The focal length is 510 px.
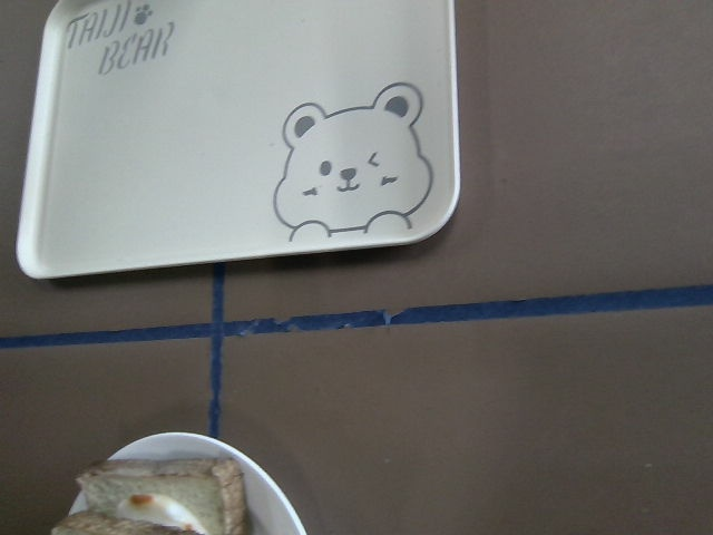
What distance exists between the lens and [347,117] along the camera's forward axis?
347 mm

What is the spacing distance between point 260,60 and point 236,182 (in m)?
0.094

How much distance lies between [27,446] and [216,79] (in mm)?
320

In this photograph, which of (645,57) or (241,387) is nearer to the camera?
(645,57)

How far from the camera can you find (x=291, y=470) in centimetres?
31.9

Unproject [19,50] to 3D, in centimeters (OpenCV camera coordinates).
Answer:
(-32.3, -20.5, 48.9)

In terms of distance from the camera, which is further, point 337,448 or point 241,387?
point 241,387

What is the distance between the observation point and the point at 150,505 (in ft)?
0.966

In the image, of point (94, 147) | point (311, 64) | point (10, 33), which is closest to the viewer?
point (311, 64)

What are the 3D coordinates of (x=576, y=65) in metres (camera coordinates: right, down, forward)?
(0.128, -0.118, 0.302)

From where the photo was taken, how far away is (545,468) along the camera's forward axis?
27.2 centimetres

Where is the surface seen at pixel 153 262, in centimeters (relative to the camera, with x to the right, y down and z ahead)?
(-14.9, -0.2, 37.4)

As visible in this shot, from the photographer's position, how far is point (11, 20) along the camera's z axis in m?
0.502

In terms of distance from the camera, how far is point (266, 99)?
0.374 m

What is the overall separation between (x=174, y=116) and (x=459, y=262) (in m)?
0.253

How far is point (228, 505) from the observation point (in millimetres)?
292

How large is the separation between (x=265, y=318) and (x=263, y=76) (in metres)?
0.178

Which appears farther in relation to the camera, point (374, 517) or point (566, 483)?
point (374, 517)

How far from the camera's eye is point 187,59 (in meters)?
0.408

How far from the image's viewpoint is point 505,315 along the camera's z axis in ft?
0.957

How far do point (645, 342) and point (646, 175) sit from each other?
9.0 centimetres

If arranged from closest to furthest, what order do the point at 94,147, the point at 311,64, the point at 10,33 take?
the point at 311,64 < the point at 94,147 < the point at 10,33

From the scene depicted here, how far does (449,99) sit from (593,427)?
0.206 m
